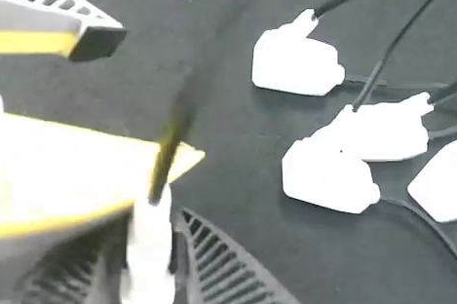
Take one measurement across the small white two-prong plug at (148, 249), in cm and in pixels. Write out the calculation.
True size ≈ 1.2 cm
Endpoints: (126, 250), (172, 248)
Size in pixels = √((172 - 126)² + (250 - 248)²) = 46 px
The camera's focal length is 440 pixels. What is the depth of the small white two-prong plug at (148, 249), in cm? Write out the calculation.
Distance from the camera = focal length × true size / size in pixels = 440 × 1.2 / 46 = 11.5 cm
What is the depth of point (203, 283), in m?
0.10
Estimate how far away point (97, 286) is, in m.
0.10
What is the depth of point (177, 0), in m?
0.29
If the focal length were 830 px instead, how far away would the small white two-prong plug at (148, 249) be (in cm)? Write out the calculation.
Distance from the camera = focal length × true size / size in pixels = 830 × 1.2 / 46 = 21.7 cm
